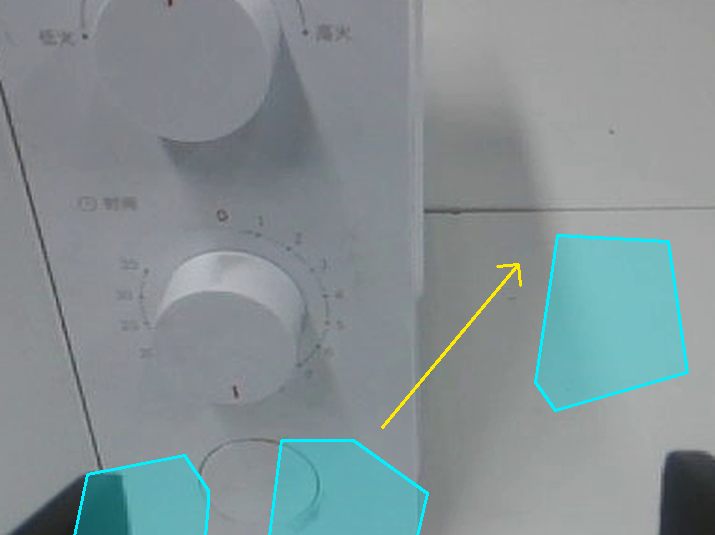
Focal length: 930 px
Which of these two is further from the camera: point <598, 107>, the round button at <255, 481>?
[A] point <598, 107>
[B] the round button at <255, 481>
A
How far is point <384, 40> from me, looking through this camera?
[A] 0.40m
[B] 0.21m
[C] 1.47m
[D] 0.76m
B
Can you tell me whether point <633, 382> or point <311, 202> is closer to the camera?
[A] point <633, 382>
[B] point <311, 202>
B
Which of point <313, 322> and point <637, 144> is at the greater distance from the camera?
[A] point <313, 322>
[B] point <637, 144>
B
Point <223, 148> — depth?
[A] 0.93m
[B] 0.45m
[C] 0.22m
C
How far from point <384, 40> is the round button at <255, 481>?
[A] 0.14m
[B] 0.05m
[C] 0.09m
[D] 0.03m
A
